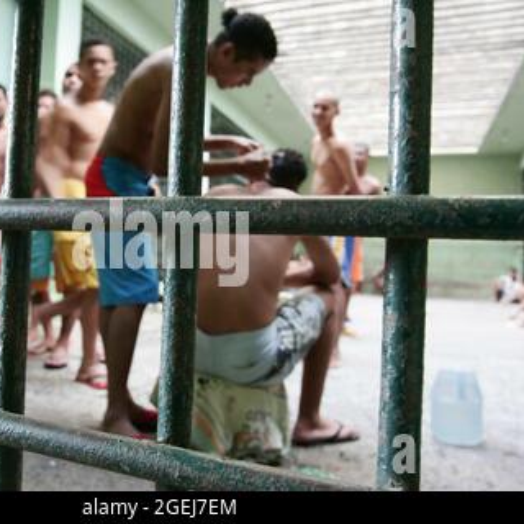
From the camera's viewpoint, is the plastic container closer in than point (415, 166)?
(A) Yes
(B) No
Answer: (B)
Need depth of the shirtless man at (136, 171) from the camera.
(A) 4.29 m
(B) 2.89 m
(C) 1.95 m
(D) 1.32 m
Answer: (B)
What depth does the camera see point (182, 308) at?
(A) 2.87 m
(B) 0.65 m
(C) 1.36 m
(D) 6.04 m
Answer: (C)
